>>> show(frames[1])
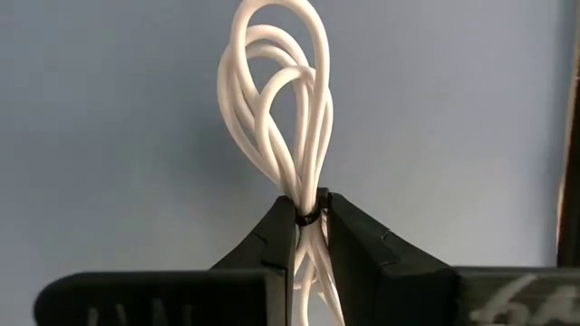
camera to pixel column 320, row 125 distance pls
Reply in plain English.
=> The z-distance from the camera to pixel column 320, row 125 is 92 mm.
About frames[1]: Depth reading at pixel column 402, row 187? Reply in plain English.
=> The depth of pixel column 402, row 187 is 143 mm.
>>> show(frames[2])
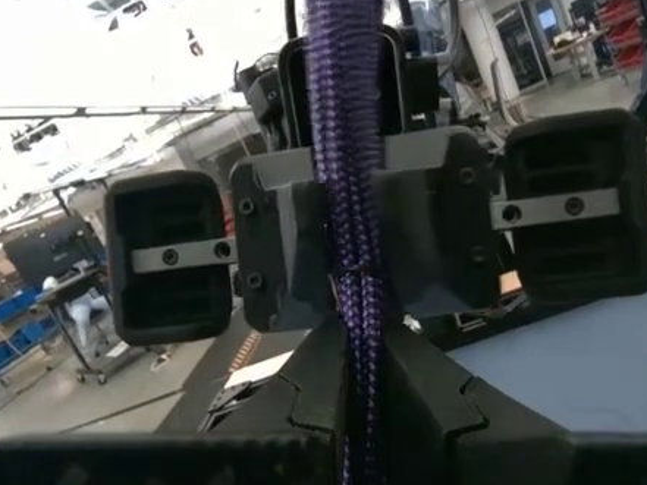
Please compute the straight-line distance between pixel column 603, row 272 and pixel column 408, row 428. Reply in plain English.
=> A string stretched from pixel column 603, row 272 to pixel column 408, row 428 would measure 114 mm.
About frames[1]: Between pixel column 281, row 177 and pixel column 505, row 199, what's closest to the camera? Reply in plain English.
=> Between pixel column 281, row 177 and pixel column 505, row 199, the one that comes first in depth is pixel column 281, row 177.
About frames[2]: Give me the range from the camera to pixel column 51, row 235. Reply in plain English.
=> The range from the camera to pixel column 51, row 235 is 4087 mm.
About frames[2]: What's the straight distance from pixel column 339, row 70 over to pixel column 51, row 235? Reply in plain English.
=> The actual distance between pixel column 339, row 70 and pixel column 51, row 235 is close to 4634 mm.
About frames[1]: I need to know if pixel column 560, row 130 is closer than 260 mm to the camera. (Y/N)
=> Y.
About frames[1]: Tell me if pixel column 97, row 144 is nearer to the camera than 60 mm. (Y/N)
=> N.
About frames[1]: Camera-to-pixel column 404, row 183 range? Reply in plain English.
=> The distance between the camera and pixel column 404, row 183 comes out to 143 mm.
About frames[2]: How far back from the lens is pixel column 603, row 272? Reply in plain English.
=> The distance from the camera to pixel column 603, row 272 is 154 mm.
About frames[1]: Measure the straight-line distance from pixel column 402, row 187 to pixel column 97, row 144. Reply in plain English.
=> A straight line from pixel column 402, row 187 to pixel column 97, row 144 would be 130 mm long.
